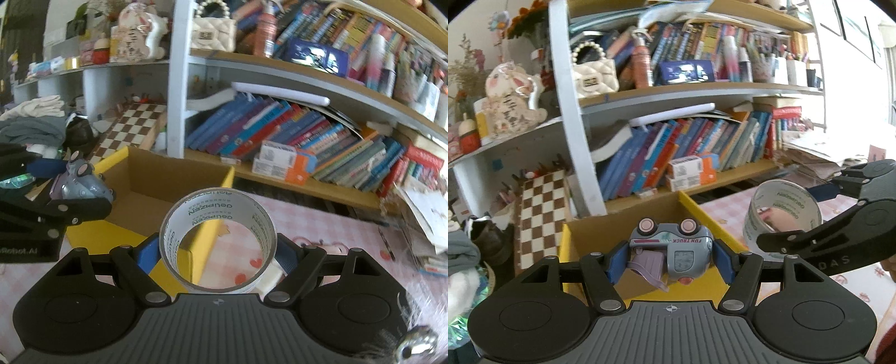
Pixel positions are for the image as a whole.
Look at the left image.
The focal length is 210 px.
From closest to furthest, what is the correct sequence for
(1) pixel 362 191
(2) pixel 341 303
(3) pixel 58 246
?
1. (2) pixel 341 303
2. (3) pixel 58 246
3. (1) pixel 362 191

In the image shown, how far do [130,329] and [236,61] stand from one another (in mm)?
564

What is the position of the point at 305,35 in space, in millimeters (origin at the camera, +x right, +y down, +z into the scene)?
(217, -369, 377)

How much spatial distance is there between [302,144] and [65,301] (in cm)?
55.9

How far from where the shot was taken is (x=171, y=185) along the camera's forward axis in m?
0.427

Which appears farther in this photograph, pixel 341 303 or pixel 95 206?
pixel 95 206

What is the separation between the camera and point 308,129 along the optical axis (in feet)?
1.610

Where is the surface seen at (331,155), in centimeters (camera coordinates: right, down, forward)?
(30.9, -8.6, 50.4)

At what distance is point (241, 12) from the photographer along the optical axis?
14.38 inches

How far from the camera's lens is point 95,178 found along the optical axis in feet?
0.475

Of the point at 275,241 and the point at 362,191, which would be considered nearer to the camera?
the point at 275,241

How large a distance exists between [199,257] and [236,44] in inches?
18.80

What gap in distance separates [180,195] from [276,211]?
0.221 meters

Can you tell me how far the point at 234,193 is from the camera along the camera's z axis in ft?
0.498

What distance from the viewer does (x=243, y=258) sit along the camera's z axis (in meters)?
0.345

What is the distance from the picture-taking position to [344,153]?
0.478 meters

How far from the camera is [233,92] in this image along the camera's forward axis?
464mm
